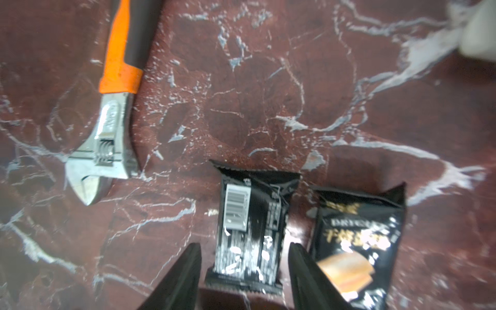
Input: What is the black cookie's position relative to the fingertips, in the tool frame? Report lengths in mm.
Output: right by 3 mm; up by 0 mm; forward by 15 mm
